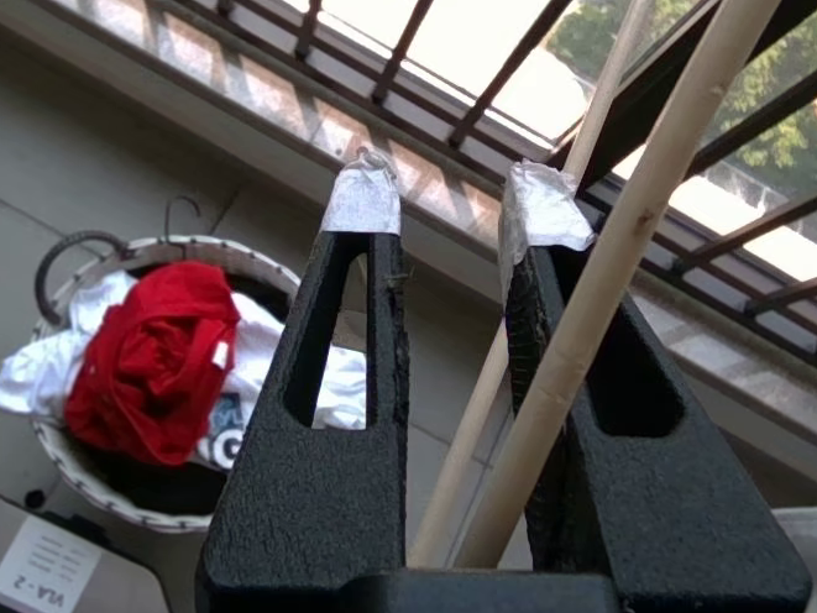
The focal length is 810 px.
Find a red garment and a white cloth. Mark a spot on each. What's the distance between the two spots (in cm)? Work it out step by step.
Red garment: at (156, 365), depth ≈ 84.9 cm
White cloth: at (29, 392), depth ≈ 90.3 cm
Difference in the image plane ≈ 16.5 cm
Depth difference = 90.3 - 84.9 = 5.4 cm
Straight-line distance = sqrt(difference in the image plane^2 + depth difference^2) = sqrt(16.5^2 + 5.4^2) = 17.4 cm
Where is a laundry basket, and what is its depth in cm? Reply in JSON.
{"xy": [161, 497], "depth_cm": 93.3}
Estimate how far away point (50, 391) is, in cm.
90.9
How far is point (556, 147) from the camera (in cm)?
112.0
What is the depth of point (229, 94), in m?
1.123
